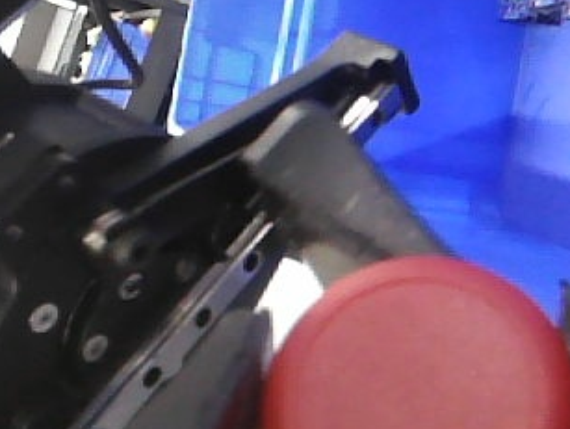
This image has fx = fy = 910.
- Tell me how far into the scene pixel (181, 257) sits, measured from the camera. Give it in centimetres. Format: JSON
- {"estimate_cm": 19.9}
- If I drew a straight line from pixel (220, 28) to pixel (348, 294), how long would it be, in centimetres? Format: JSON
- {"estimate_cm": 84.9}
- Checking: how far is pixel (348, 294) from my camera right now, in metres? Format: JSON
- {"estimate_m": 0.104}
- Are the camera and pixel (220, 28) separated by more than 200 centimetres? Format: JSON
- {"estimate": false}
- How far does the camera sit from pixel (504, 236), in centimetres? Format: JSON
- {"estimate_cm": 55.3}
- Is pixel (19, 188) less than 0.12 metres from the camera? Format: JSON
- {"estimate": false}
